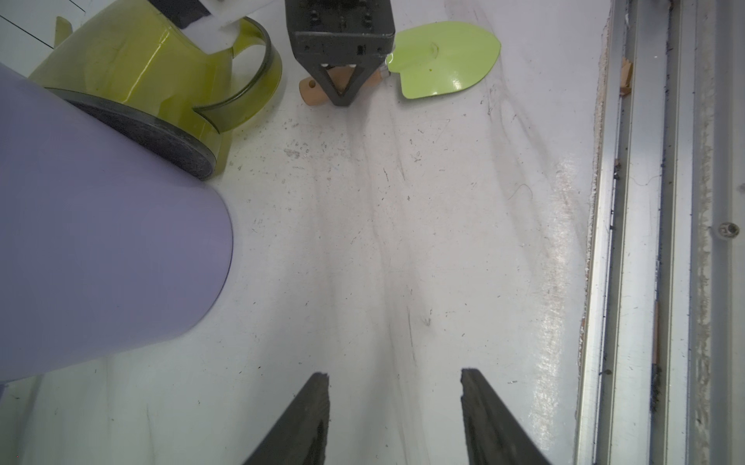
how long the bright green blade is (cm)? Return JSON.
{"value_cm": 10.1}
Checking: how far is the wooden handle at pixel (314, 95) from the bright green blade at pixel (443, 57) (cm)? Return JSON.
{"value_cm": 12.3}
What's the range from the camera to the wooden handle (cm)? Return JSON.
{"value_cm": 24.6}
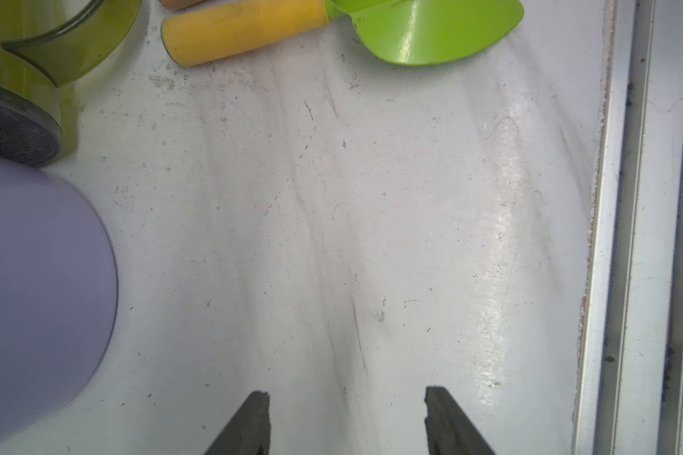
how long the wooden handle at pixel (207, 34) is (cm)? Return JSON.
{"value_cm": 9.2}
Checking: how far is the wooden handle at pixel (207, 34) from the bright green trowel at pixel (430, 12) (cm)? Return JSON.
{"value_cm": 12.0}
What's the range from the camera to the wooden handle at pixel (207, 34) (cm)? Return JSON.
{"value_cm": 16.5}
